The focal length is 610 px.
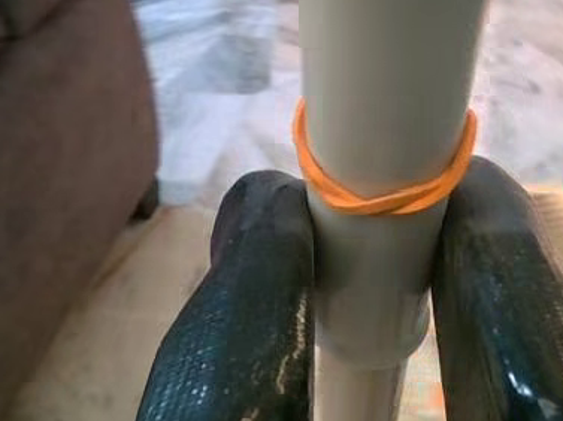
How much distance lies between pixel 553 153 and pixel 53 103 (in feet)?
2.760

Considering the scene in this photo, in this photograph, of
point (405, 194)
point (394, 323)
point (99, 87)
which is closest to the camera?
point (405, 194)

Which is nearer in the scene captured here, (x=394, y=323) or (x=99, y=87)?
(x=394, y=323)

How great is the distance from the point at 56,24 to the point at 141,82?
0.518 feet

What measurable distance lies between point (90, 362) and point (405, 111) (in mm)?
961

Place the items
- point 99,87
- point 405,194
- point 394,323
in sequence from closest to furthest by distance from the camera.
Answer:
point 405,194 < point 394,323 < point 99,87

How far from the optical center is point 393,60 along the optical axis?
64 millimetres

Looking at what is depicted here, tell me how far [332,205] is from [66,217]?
2.635 ft

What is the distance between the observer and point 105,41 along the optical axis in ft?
2.738

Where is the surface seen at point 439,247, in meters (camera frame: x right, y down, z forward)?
(0.023, 0.005, 0.086)

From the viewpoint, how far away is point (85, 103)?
0.823 m

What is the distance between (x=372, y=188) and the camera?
0.072 meters

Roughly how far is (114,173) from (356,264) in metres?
0.853

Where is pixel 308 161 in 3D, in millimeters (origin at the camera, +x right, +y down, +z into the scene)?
(3, -6, 76)

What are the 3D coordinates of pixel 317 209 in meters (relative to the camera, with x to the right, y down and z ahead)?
(0.005, 0.000, 0.081)

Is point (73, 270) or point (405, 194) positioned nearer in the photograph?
point (405, 194)

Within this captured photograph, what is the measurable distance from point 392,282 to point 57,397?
3.062 ft

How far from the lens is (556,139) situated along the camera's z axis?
1101mm

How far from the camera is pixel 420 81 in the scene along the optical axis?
0.063 metres

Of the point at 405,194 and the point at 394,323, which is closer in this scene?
the point at 405,194

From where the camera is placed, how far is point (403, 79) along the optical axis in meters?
0.063

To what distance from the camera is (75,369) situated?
94.5 cm

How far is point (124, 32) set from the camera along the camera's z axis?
0.861 meters
